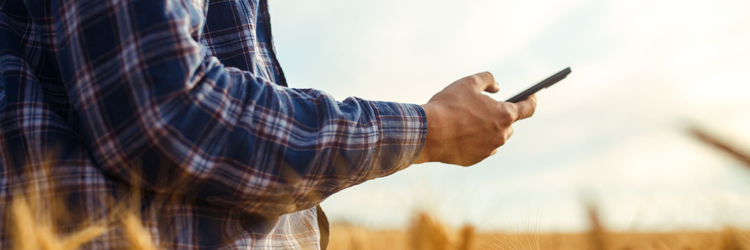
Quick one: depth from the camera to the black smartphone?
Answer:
36.9 inches
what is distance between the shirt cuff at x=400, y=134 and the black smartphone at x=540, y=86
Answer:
12.7 inches
